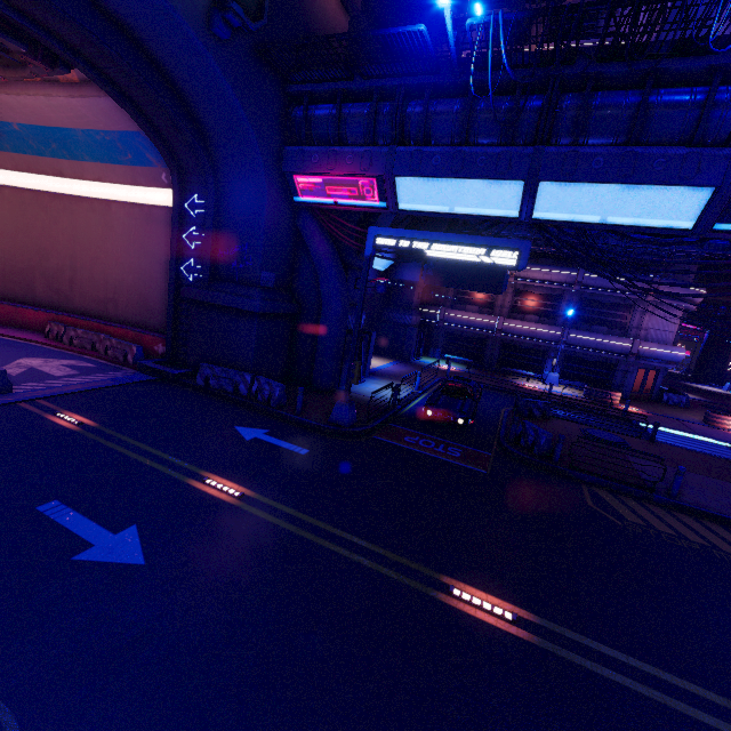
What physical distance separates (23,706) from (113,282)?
791 inches

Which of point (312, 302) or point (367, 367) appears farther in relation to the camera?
point (367, 367)

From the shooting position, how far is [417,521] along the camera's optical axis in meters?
8.91

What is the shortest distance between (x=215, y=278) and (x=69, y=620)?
46.1ft

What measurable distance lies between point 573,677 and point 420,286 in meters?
28.5

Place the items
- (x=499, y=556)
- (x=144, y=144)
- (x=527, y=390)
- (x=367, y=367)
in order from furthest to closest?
(x=527, y=390), (x=367, y=367), (x=144, y=144), (x=499, y=556)

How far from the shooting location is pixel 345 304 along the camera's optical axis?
17.5 metres

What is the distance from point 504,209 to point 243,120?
10025mm

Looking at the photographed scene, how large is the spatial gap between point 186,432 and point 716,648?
13.4 metres

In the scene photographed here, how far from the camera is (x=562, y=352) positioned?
99.0ft

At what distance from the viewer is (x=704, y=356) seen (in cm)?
5616

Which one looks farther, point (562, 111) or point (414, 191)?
point (414, 191)

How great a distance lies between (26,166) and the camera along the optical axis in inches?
753

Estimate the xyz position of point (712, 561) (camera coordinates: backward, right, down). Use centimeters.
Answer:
(-923, 875, 494)

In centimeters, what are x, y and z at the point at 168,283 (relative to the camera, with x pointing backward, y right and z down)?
(-1755, -946, -392)

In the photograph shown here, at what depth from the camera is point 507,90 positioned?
40.7 ft

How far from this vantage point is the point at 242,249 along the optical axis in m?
15.9

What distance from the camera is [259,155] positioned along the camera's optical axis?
14.3 m

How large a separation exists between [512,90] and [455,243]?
230 inches

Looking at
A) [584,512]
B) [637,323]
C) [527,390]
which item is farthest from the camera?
[637,323]

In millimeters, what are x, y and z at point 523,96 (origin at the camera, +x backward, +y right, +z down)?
(-11930, 5163, -8780)

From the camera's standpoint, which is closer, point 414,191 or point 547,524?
point 547,524

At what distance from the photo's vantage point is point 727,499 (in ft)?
41.6
